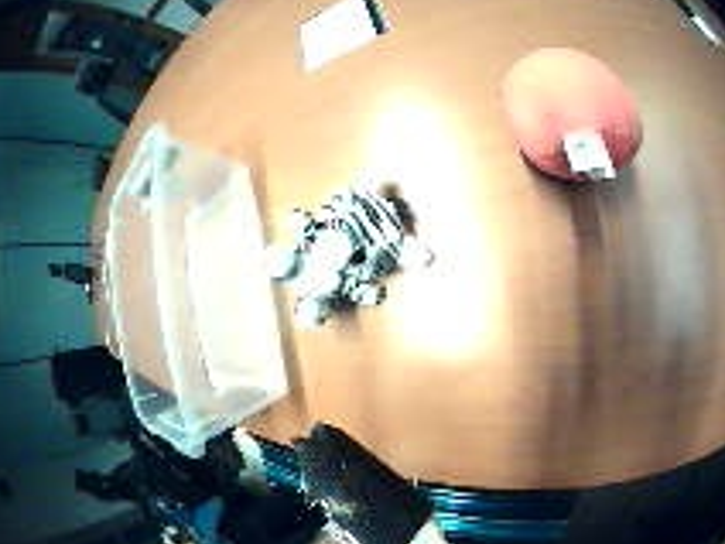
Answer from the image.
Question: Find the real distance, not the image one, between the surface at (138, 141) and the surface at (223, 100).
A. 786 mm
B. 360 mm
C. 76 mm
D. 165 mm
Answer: A

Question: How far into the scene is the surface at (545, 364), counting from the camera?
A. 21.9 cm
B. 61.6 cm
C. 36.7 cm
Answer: A

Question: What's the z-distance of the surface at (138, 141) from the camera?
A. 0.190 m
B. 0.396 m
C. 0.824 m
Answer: C

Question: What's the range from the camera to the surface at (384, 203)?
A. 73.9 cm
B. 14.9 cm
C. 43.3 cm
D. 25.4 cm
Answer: D

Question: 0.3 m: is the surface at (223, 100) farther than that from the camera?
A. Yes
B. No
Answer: A

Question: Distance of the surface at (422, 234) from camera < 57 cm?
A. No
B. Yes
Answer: B

